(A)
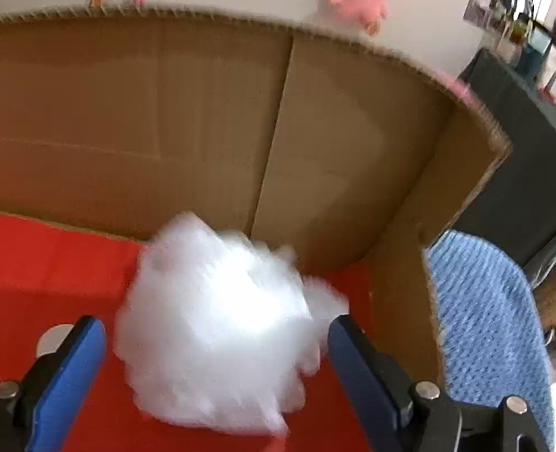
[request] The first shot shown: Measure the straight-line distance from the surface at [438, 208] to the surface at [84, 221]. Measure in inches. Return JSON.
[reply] {"result_in": 7.4}
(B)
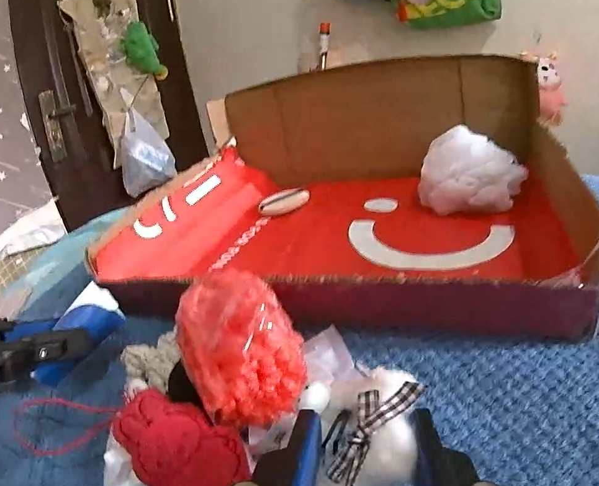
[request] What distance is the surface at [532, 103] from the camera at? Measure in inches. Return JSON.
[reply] {"result_in": 12.0}
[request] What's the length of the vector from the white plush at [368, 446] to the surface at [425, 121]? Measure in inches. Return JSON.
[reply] {"result_in": 13.9}
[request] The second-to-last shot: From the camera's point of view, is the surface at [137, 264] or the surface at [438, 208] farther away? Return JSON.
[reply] {"result": "surface at [137, 264]"}
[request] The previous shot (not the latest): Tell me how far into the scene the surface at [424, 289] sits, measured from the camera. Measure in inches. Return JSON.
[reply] {"result_in": 5.0}
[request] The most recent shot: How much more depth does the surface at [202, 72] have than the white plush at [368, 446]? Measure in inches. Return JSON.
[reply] {"result_in": 57.5}
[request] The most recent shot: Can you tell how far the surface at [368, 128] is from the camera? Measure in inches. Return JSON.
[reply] {"result_in": 15.9}
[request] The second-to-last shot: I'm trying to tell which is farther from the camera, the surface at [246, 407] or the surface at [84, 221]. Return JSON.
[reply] {"result": "surface at [84, 221]"}
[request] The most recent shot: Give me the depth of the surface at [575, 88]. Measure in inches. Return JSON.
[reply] {"result_in": 36.7}
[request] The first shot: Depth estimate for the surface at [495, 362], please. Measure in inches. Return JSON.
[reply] {"result_in": 7.9}
